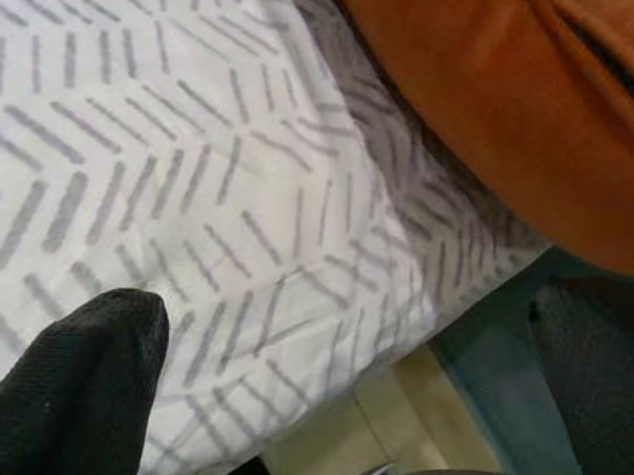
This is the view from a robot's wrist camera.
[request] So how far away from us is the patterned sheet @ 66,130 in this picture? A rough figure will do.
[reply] About 24 centimeters
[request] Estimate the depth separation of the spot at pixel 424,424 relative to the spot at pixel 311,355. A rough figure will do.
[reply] About 55 centimeters
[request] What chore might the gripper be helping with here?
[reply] Possibly making a bed
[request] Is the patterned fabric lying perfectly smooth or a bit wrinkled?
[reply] A bit wrinkled
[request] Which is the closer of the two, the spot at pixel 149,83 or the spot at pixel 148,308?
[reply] The spot at pixel 148,308
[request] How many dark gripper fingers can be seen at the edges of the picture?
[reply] There are two dark gripper fingers.
